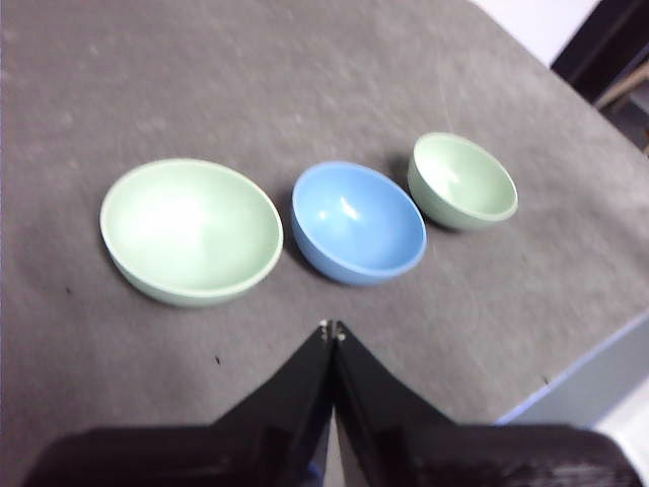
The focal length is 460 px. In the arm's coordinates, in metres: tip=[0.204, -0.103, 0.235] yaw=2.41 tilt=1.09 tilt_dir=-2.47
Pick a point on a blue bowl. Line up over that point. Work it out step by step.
Blue bowl: at (359, 230)
Where the gripper would land: below the picture
Offset right in the picture: about 0.105 m
Offset up in the picture: about 0.265 m
Picture right, in the arm's axes = (cos(yaw), sin(yaw)) = (cos(2.41), sin(2.41)) = (-0.744, 0.668)
Picture up, in the arm's axes = (-sin(yaw), cos(yaw)) = (-0.668, -0.744)
Move = offset right * picture right + offset up * picture up = 0.105 * (-0.744, 0.668) + 0.265 * (-0.668, -0.744) = (-0.255, -0.127) m
Goal = tip + move = (0.204, -0.103) + (-0.255, -0.127) = (-0.051, -0.230) m
Distance to move = sqrt((-0.255)^2 + (-0.127)^2) = 0.285 m
Lined up already (within 0.02 m)? 0.285 >= 0.02, so no
